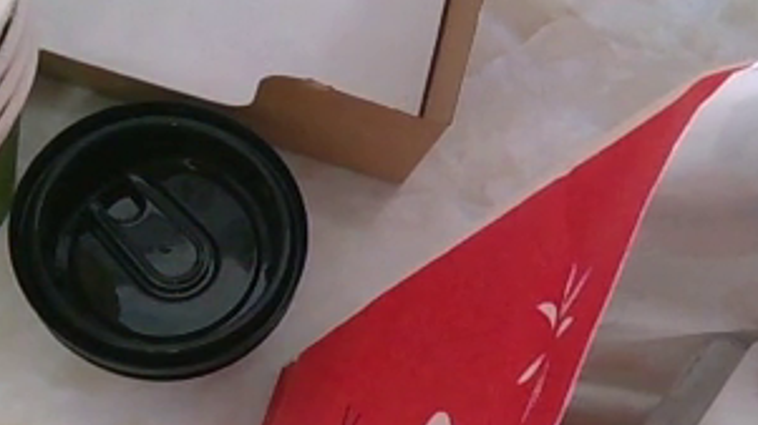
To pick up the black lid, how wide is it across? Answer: 8.9 centimetres.
